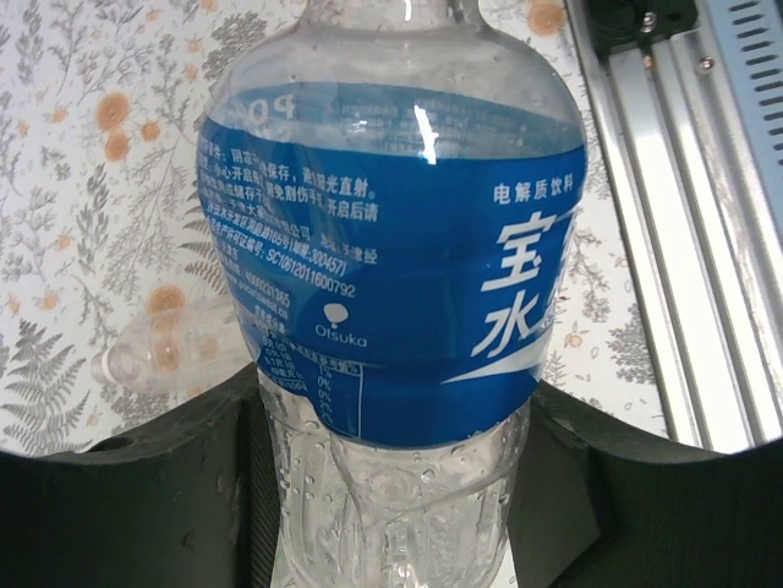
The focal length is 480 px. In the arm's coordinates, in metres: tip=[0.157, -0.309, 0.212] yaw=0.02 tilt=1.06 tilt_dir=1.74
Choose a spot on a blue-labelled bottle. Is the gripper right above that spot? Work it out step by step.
Blue-labelled bottle: pixel (393, 165)
Where the gripper would land: (390, 355)
Offset right in the picture ≈ 0.027 m
Offset up in the picture ≈ 0.017 m
Picture right, in the arm's axes = (cos(yaw), sin(yaw)) = (cos(0.02), sin(0.02)) = (1.000, 0.020)
Picture up, in the arm's axes = (-sin(yaw), cos(yaw)) = (-0.020, 1.000)
Move = offset right × picture right + offset up × picture up = 0.027 × (1.000, 0.020) + 0.017 × (-0.020, 1.000) = (0.027, 0.018) m
Goal = tip + move = (0.157, -0.309) + (0.027, 0.018) = (0.184, -0.291) m
Length of the move = √(0.027² + 0.018²) = 0.032 m
Lined up (within 0.02 m)? 0.032 ≥ 0.02, so no
